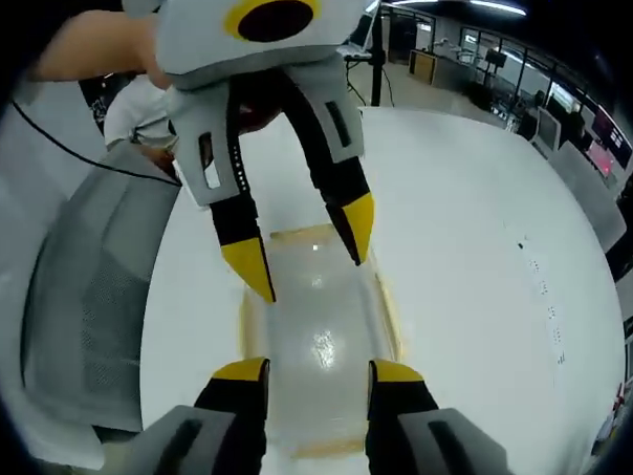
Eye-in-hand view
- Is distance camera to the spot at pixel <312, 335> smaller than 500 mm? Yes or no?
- yes
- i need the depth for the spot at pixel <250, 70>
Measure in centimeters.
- 7.8 cm
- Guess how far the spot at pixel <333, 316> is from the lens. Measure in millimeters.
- 220 mm
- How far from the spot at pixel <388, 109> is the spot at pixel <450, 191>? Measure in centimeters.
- 34.8 cm
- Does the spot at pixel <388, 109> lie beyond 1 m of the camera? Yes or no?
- no
